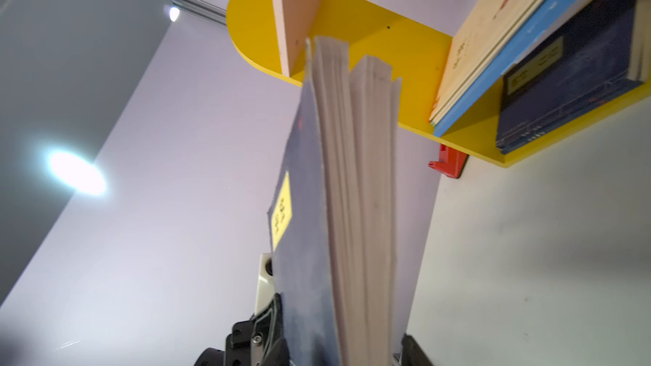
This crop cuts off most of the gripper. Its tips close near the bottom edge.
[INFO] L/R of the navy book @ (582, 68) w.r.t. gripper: right
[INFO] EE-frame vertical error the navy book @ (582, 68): up 10.1 cm
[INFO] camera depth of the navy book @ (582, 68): 29.5 cm
